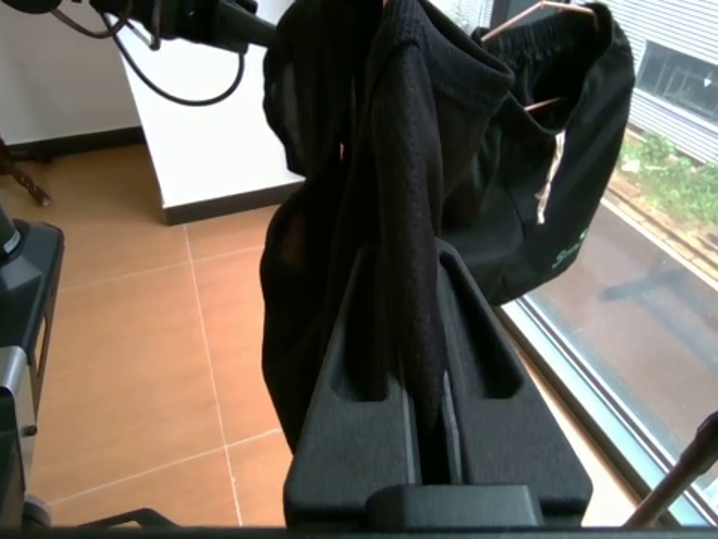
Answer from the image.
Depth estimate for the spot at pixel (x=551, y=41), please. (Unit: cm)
51.1 cm
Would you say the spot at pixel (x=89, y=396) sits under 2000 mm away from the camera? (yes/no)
yes
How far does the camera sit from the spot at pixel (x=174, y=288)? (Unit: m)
1.618 m
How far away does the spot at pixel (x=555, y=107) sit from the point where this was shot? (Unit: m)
0.541 m
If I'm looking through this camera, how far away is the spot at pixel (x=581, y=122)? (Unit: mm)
551 mm
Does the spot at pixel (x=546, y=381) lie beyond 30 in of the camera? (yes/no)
yes
